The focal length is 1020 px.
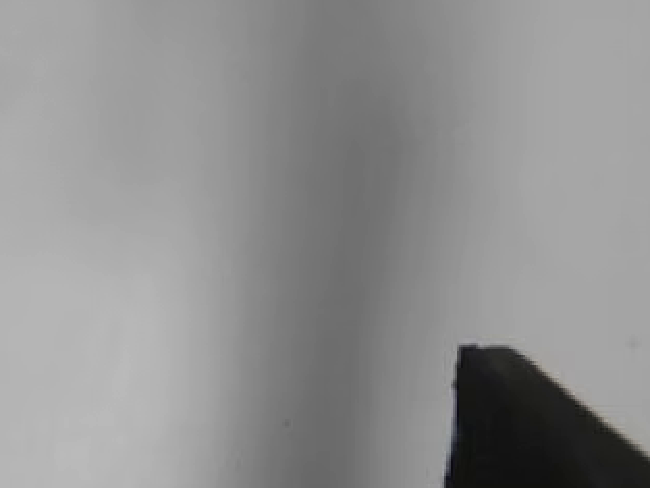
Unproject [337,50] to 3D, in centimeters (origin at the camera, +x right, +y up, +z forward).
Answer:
(0.4, 6.8, 36.1)

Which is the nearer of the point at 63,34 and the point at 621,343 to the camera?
the point at 63,34

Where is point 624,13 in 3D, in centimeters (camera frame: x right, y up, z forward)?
(10.5, 8.2, 37.4)

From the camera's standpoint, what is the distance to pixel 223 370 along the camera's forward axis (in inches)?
14.34

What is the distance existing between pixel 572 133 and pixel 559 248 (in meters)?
0.041

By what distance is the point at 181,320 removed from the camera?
36.1 centimetres

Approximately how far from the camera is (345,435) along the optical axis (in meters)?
0.373

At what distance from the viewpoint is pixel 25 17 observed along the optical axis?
1.132 ft

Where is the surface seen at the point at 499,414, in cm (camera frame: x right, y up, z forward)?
(1.8, -1.7, 10.7)

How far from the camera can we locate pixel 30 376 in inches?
13.98

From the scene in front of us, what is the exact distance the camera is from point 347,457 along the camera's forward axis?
1.225ft

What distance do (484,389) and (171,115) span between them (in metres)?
0.261

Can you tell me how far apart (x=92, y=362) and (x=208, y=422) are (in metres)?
0.047

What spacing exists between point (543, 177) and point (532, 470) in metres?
0.284

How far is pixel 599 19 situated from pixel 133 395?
21.2 cm

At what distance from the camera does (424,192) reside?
36.9cm

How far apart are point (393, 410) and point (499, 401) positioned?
10.67 inches

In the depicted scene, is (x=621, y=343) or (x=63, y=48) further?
(x=621, y=343)

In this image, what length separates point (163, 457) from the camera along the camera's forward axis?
0.364 meters

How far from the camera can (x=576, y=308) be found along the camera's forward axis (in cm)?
38.0
